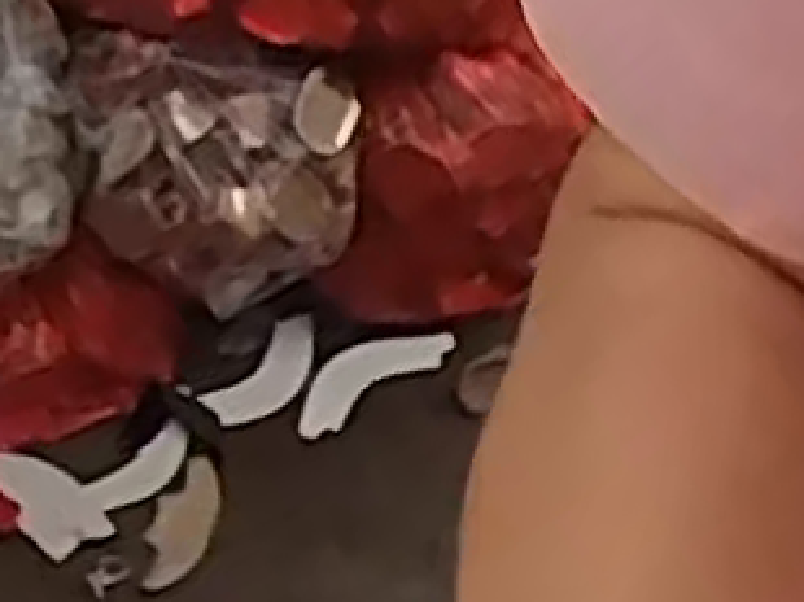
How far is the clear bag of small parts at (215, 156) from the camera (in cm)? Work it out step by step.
Edges: (74, 113), (360, 113)
Actual size ≈ 19.3 cm
Size in pixels = 360 - 74 = 286 px
Focal length ≈ 1730 px
Distance = focal length · actual size / size in pixels = 1730 · 19.3 / 286 = 116.7 cm
